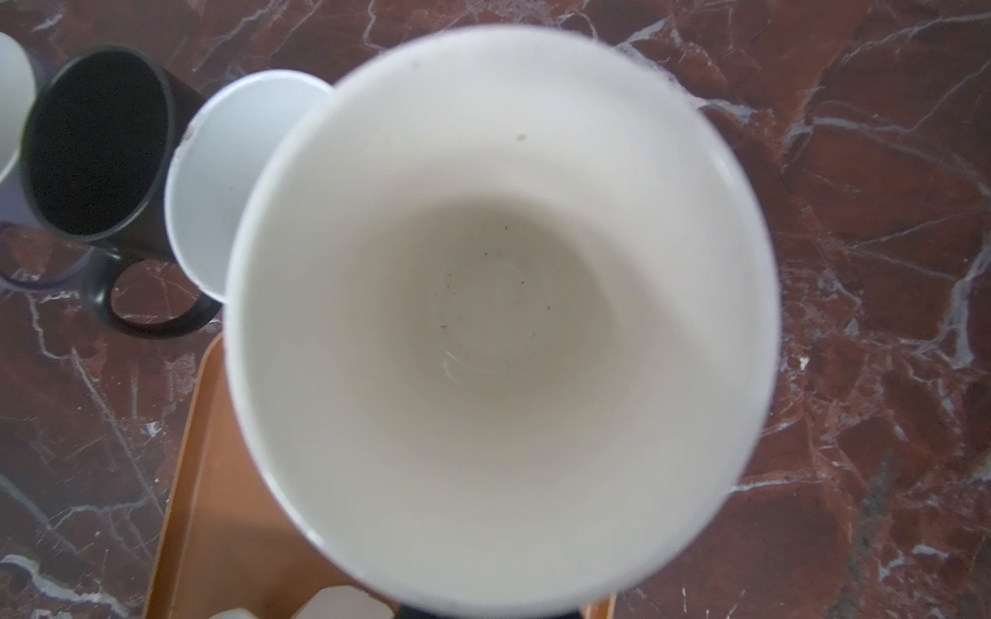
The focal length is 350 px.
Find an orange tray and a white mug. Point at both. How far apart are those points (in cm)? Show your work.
Orange tray: pixel (235, 557), depth ≈ 22.3 cm
White mug: pixel (245, 119), depth ≈ 13.7 cm
Offset across the image ≈ 22.8 cm
Depth offset = 22.3 - 13.7 = 8.6 cm
Straight-line distance = √(offset across the image² + depth offset²) = √(22.8² + 8.6²) = 24.4 cm
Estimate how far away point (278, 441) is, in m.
0.06
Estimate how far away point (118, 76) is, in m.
0.16
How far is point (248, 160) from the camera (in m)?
0.15
